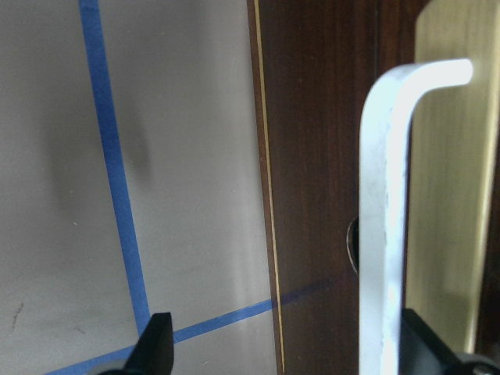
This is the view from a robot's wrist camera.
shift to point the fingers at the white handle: 28 mm right and 90 mm up.
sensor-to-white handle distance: 101 mm.
